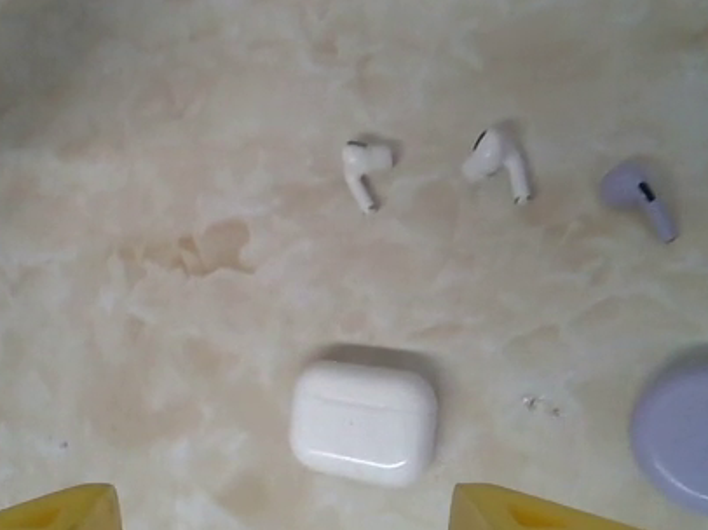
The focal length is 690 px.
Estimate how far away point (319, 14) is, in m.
0.33
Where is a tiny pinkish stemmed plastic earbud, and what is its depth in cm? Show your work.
Pixel: (623, 189)
Endpoints: (609, 171), (676, 237)
Apparent size = sqrt((676 - 609)^2 + (237 - 171)^2) = 94 px
Physical size: about 3.3 cm
Depth = focal length * physical size / apparent size = 690 * 3.3 / 94 = 24.2 cm
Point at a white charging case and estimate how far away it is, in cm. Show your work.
Pixel: (363, 421)
Endpoints: (291, 414), (435, 433)
Apparent size = sqrt((435 - 291)^2 + (433 - 414)^2) = 145 px
Physical size: about 5.8 cm
Depth = focal length * physical size / apparent size = 690 * 5.8 / 145 = 27.6 cm
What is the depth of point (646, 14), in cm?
26.9
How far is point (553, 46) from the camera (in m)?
0.28
